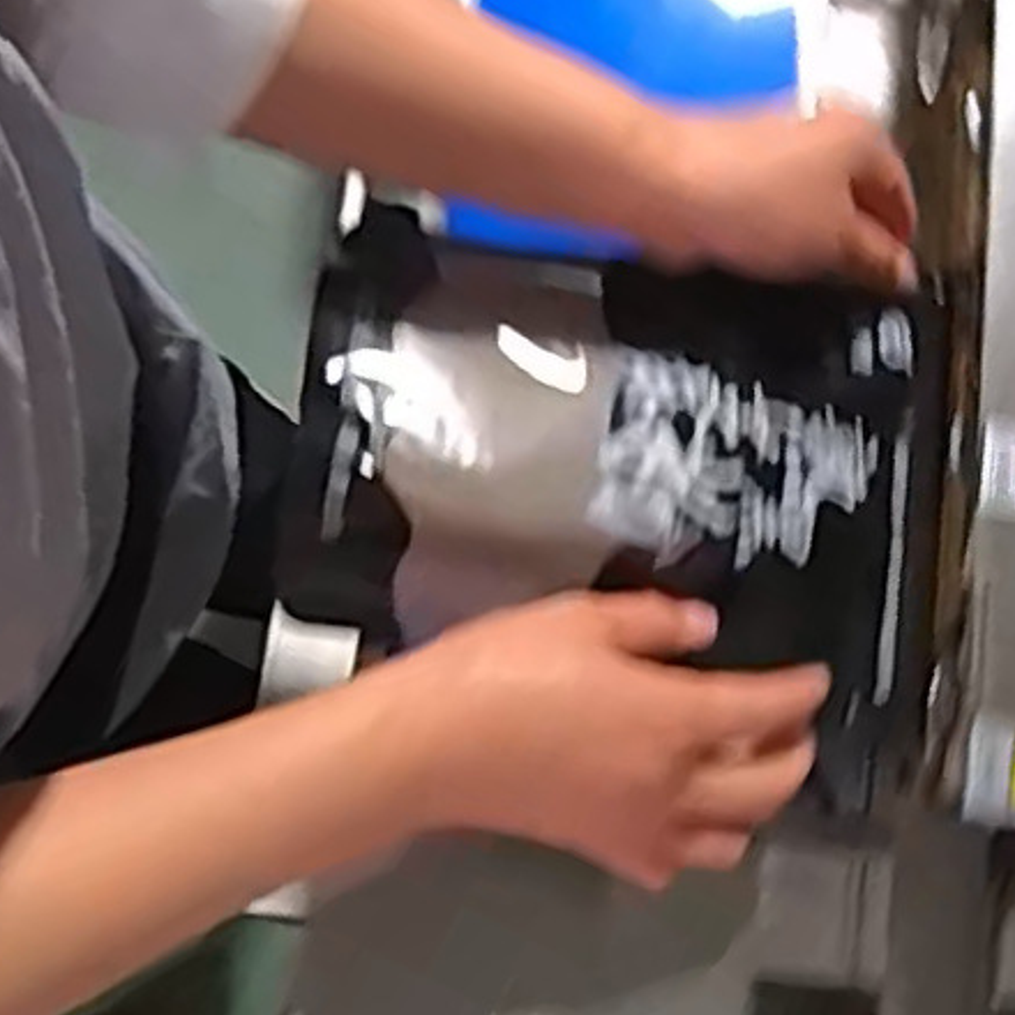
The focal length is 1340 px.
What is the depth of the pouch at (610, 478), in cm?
47.3
